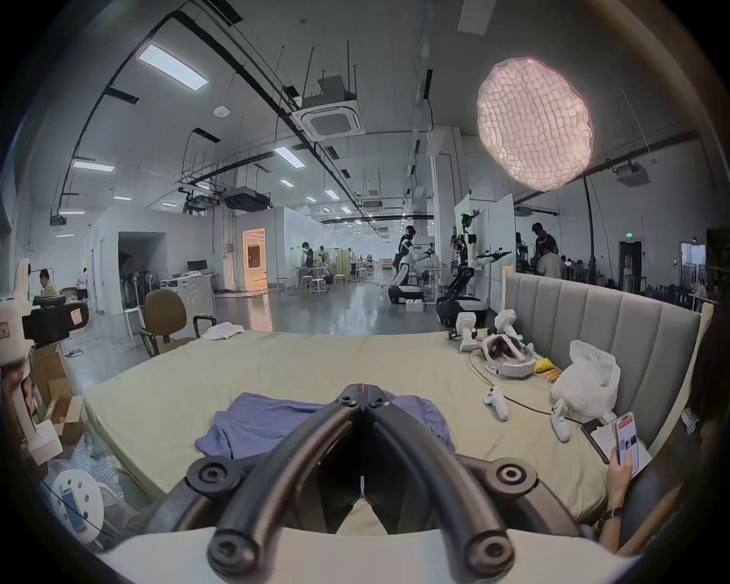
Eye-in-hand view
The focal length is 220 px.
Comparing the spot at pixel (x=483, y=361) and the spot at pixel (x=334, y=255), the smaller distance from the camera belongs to the spot at pixel (x=483, y=361).
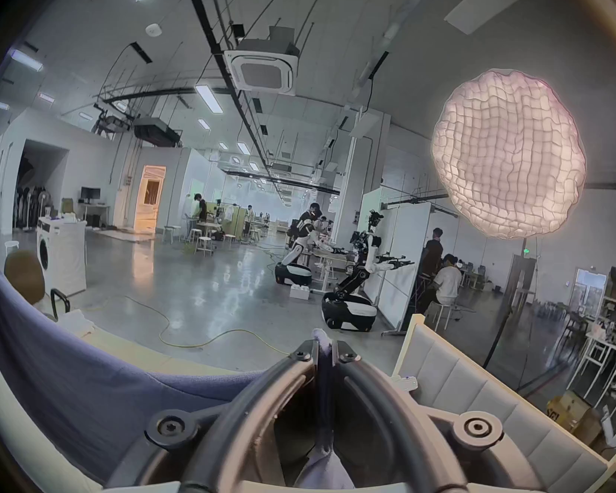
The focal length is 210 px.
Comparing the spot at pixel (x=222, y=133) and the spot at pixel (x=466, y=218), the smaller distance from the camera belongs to the spot at pixel (x=466, y=218).
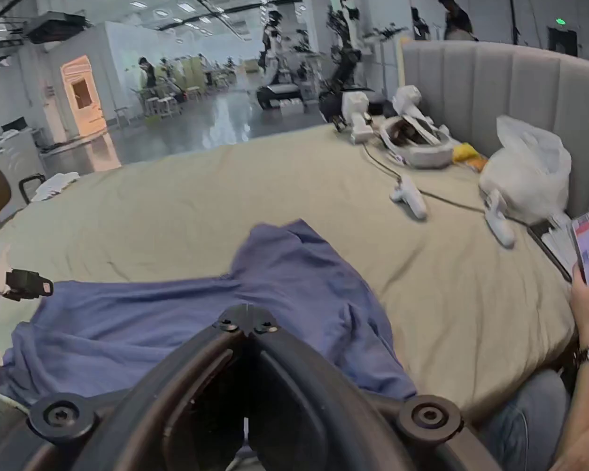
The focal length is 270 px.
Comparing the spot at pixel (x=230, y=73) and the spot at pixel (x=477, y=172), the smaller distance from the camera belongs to the spot at pixel (x=477, y=172).
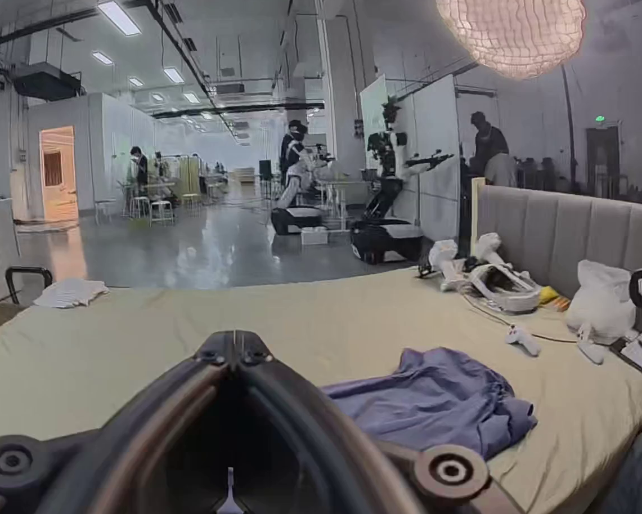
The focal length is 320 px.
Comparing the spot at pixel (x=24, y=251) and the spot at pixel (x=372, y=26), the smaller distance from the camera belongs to the spot at pixel (x=24, y=251).
